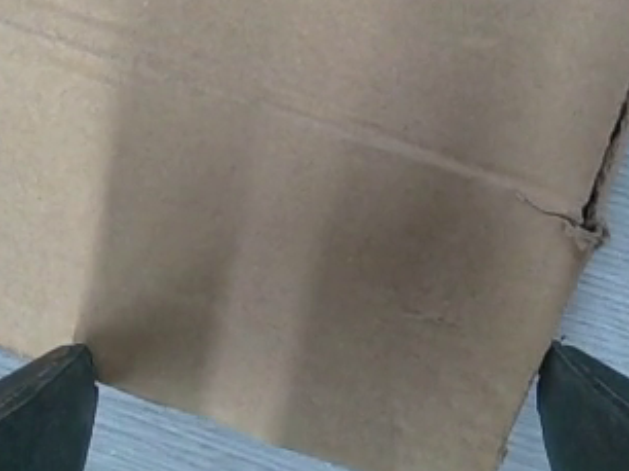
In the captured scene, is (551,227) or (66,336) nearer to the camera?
(551,227)

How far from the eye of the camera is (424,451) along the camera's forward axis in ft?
0.458

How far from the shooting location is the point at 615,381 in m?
0.117

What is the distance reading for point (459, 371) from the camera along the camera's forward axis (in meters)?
0.134

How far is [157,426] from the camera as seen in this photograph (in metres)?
0.242

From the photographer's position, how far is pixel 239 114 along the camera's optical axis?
0.427ft

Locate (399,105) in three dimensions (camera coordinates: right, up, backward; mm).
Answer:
(13, 20, -125)

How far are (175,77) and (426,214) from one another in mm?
46

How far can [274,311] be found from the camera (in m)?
0.138

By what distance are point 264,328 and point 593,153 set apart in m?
0.061

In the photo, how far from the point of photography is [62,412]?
13.1 cm

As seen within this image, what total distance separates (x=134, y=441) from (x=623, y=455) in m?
0.172

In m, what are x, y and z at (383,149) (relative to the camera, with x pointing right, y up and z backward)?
(0.011, 0.013, -0.127)

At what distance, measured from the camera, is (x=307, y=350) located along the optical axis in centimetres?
13.9

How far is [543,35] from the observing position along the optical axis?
11.8 centimetres

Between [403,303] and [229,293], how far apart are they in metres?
0.030

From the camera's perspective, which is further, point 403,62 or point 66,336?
point 66,336

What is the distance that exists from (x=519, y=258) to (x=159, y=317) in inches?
2.47

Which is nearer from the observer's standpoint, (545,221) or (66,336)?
(545,221)

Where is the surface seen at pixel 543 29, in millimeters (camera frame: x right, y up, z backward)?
(33, 30, -118)
